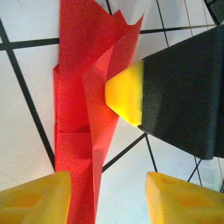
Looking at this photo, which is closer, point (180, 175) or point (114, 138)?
point (114, 138)

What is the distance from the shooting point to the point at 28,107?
10.6 cm

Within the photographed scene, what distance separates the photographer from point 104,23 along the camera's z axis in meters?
0.157

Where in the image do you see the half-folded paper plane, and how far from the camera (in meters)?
(73,117), 0.127 meters

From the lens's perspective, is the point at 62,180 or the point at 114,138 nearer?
the point at 62,180

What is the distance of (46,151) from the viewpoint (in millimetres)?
112

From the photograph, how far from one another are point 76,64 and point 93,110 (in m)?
0.035

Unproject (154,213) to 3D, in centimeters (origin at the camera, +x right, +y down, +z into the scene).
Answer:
(1.8, 4.3, 7.9)

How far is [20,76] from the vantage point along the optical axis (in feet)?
0.342

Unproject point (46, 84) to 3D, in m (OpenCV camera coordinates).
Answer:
(-0.042, -0.017, 0.116)

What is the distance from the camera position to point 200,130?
8.4 centimetres

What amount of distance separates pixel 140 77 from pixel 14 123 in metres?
0.073

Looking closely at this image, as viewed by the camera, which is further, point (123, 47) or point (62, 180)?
point (123, 47)

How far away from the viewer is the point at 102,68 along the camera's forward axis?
14.2 centimetres

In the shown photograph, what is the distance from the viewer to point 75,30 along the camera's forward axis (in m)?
0.135

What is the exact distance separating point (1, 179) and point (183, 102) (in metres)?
0.098

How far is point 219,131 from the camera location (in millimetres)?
85

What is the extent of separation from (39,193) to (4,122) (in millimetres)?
48
